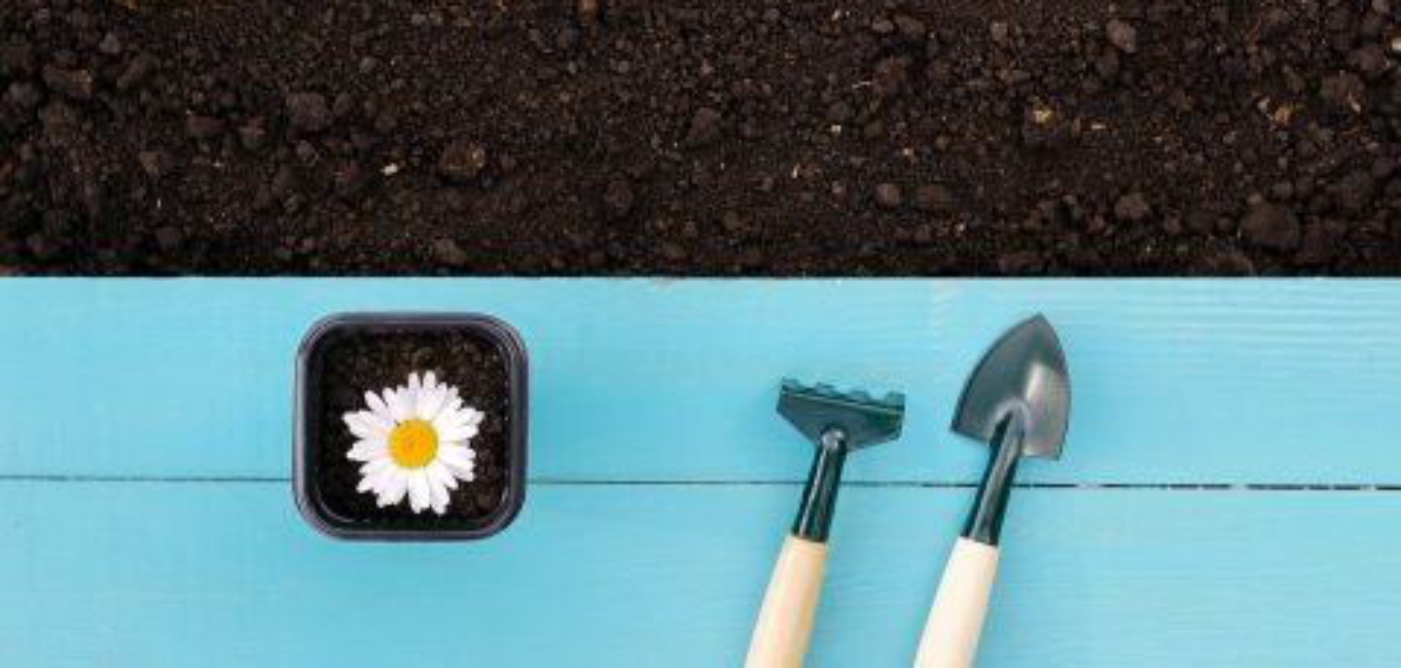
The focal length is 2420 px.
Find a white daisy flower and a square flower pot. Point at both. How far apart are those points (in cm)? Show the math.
White daisy flower: at (415, 441), depth ≈ 78.3 cm
Square flower pot: at (389, 366), depth ≈ 82.4 cm
Difference in the image plane ≈ 2.8 cm
Depth difference = 82.4 - 78.3 = 4.1 cm
Total distance = sqrt(difference in the image plane^2 + depth difference^2) = sqrt(2.8^2 + 4.1^2) = 5.0 cm
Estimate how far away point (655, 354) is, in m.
0.824
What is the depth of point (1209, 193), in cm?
89.8
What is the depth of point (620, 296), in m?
0.826
